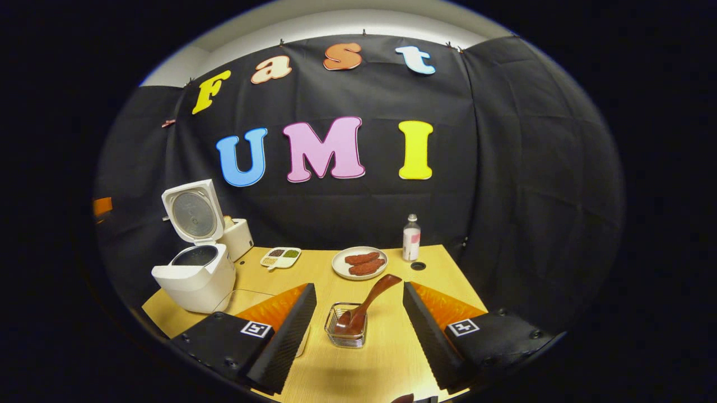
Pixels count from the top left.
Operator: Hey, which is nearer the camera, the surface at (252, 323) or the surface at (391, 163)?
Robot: surface at (252, 323)
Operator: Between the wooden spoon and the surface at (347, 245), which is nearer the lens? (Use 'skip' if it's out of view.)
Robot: wooden spoon
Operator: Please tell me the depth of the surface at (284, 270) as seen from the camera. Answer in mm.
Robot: 594
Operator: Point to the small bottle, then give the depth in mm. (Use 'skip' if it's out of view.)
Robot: (411, 238), 572 mm
